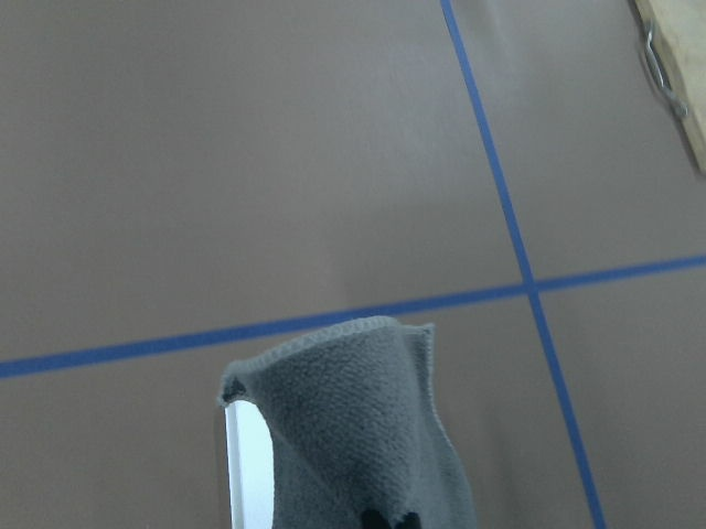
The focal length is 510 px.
Q: Measure the spot at pixel 362,499 to the spot at pixel 268,172, straight line. [centimeters] A rough figure will do. Answer in JSON.
A: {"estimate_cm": 30}
Q: Looking at this photo, is the spot at pixel 362,499 or the spot at pixel 125,109 farther from where the picture was taken? Answer in JSON.
A: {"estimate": "spot at pixel 125,109"}
Q: Along the camera's viewing axis, how much farther is the spot at pixel 482,54 than the spot at pixel 268,172? [centimeters] A rough figure will do. Answer in JSON.
A: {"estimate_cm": 10}
Q: At what distance from the camera does the spot at pixel 106,505 appear? [centimeters] A rough figure will do. Answer in JSON.
A: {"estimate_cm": 31}
